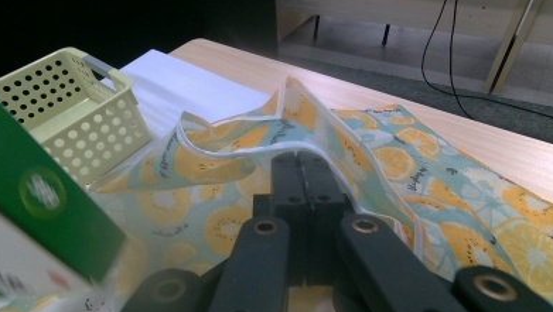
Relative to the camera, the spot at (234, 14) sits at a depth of 1.17 m.
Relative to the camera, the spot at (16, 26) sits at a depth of 0.69 m.
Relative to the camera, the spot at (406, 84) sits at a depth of 1.48 m.
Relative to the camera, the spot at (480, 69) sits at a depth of 1.45 m.
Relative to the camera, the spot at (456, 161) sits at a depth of 0.30 m.
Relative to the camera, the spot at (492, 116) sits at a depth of 1.25 m.
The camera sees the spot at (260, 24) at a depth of 1.30 m.
